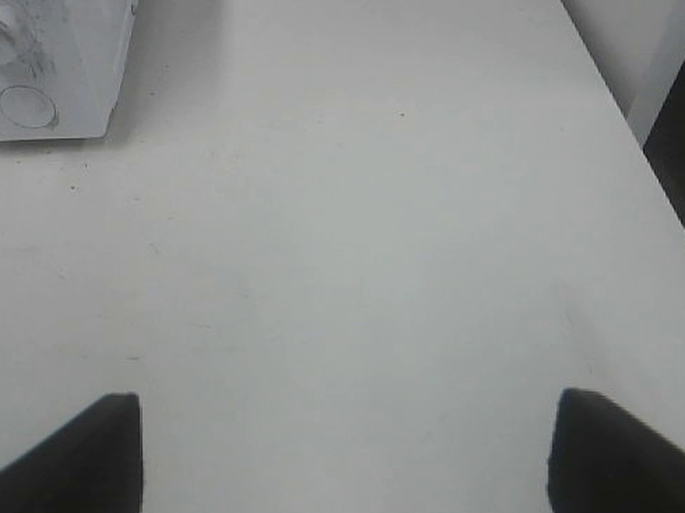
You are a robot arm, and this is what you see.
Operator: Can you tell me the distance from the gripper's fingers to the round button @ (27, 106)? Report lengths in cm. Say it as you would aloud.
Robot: Forty-four centimetres.
